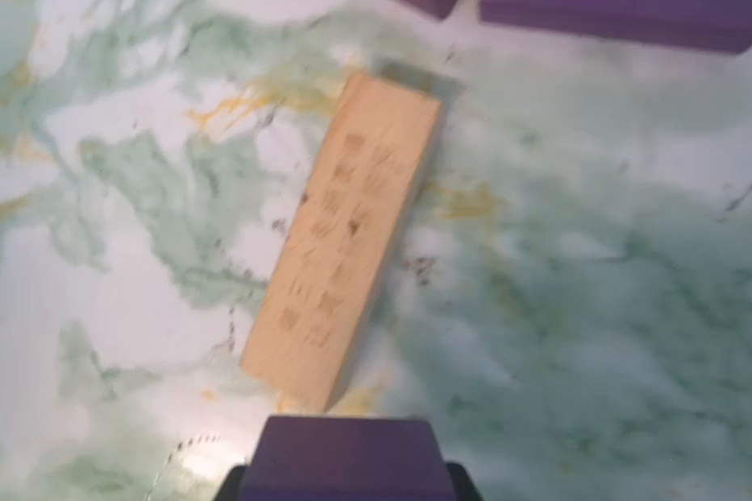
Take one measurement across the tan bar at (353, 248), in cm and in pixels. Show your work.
Actual size: about 2.6 cm
Endpoints: (291, 225), (389, 262)
Size in the image = sqrt((389 - 291)^2 + (262 - 225)^2) = 105 px
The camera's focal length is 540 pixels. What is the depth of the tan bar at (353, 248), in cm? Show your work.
Distance = focal length * actual size / size in the image = 540 * 2.6 / 105 = 13.4 cm
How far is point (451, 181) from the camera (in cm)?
14.2
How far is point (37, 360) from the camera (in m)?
0.169
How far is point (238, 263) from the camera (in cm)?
15.5
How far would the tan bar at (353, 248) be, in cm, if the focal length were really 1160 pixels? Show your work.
Distance = focal length * actual size / size in the image = 1160 * 2.6 / 105 = 28.7 cm
